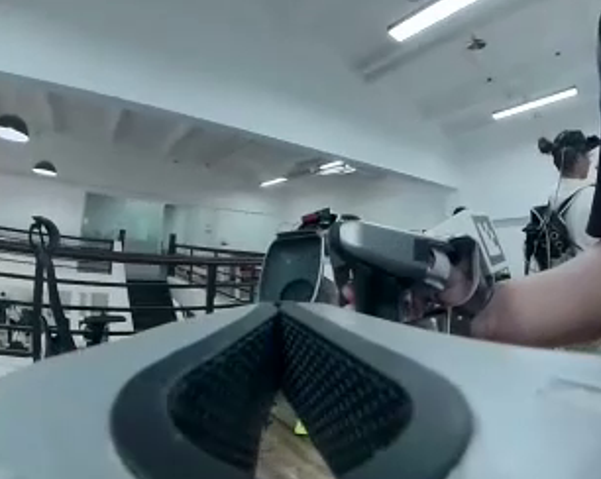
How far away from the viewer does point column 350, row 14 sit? Roughly 2.554 metres.
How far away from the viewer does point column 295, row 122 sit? Roughly 2.809 metres.
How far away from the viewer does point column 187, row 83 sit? Roughly 2.134 metres.
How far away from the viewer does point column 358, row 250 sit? Roughly 0.246 metres.
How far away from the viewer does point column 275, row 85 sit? Roughly 2.667 metres.
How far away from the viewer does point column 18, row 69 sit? Roughly 1.316 metres.
